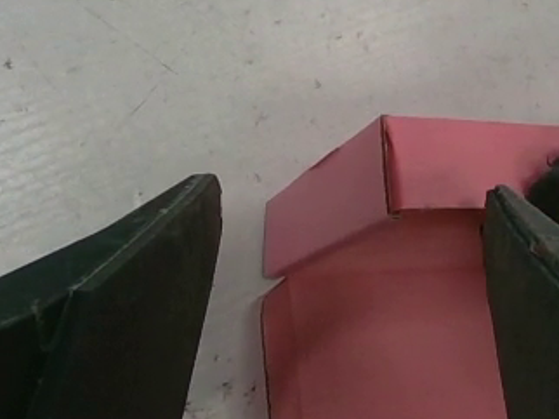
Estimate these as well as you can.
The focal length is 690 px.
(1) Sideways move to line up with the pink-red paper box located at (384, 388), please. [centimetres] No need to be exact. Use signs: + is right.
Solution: 1
